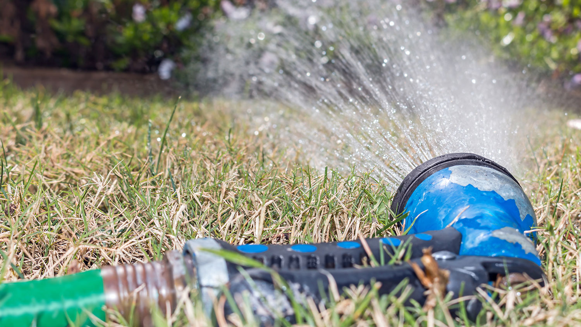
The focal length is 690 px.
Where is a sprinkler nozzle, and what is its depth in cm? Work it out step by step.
Pixel: (470, 205)
Edge pixels: (404, 179), (534, 233)
Apparent size = √((534 - 404)² + (233 - 179)²) = 141 px
Real size ≈ 5.6 cm
Depth = focal length × real size / apparent size = 690 × 5.6 / 141 = 27.4 cm
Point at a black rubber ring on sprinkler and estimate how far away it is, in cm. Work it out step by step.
Pixel: (434, 167)
Edge pixels: (396, 191), (490, 160)
Apparent size = √((490 - 396)² + (191 - 160)²) = 99 px
Real size ≈ 4.2 cm
Depth = focal length × real size / apparent size = 690 × 4.2 / 99 = 29.3 cm
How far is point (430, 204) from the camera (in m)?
0.286
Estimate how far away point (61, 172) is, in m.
0.362
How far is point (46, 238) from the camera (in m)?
0.296
